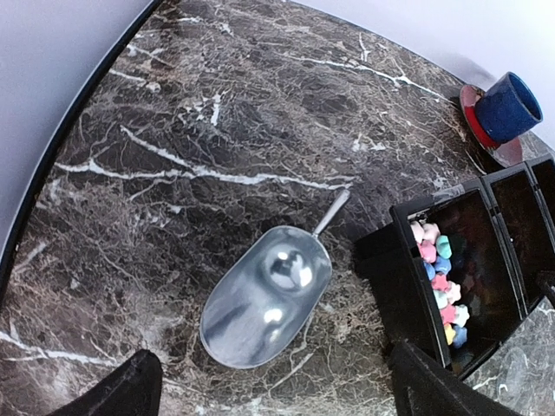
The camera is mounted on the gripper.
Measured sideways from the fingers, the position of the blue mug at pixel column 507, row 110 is 33 cm to the right.
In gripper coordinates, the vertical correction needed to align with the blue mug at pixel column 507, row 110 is 9 cm up.
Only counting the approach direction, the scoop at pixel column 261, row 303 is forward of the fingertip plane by 7 cm.
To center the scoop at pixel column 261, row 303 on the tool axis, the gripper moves 1 cm to the left and 3 cm down.
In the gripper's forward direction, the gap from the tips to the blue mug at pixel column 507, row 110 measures 28 cm.
